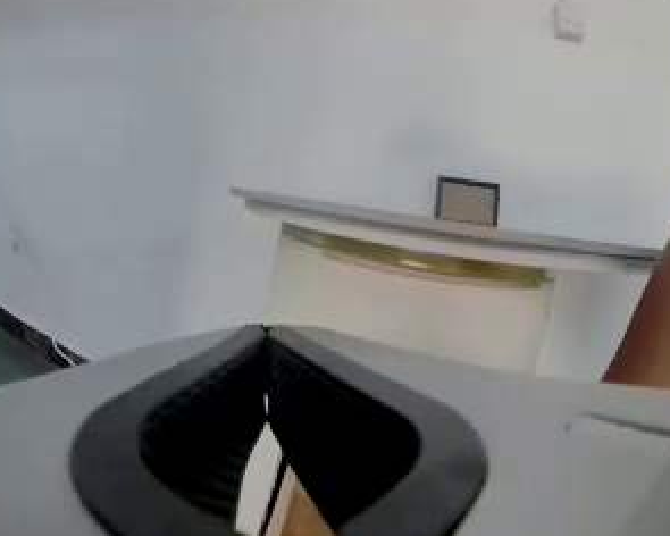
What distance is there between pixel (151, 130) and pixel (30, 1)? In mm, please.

1272 millimetres.

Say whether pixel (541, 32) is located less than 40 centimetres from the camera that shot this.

Nope.

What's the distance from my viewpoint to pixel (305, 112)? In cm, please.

89.4 centimetres.

